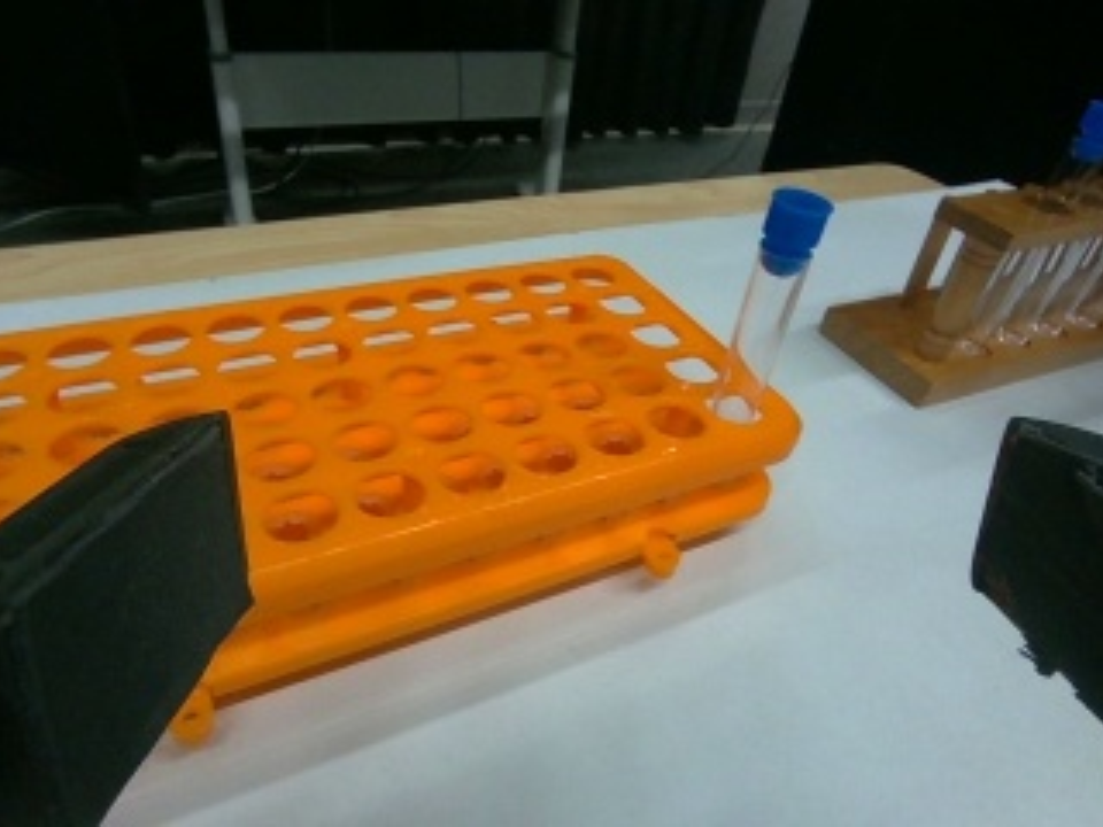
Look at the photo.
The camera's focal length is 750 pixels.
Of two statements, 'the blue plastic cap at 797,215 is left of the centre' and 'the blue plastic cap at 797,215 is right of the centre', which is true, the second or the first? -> the second
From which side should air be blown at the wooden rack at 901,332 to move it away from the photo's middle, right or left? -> left
